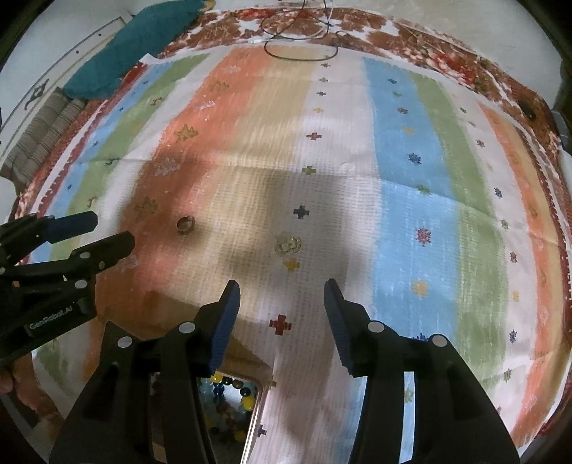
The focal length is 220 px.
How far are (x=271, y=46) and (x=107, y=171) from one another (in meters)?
0.459

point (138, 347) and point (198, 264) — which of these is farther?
point (198, 264)

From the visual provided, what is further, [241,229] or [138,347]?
[241,229]

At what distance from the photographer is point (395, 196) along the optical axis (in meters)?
0.226

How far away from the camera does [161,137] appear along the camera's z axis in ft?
0.930

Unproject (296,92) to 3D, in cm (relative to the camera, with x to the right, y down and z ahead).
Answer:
(1.9, -23.2, 30.8)

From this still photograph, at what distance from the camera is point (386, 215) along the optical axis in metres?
0.218

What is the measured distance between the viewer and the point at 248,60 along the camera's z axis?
14.34 inches

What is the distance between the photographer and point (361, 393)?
15.2 centimetres

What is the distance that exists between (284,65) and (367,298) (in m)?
0.437

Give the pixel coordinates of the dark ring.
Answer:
[185,225]

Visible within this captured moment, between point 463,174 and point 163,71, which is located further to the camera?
point 163,71

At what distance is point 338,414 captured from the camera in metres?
0.144

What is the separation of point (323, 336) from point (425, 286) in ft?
0.390

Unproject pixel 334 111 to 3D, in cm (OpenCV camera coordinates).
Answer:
(7.3, -18.2, 28.6)

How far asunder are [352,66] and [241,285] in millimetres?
465

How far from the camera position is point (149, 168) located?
260mm

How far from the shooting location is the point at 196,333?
0.240 ft
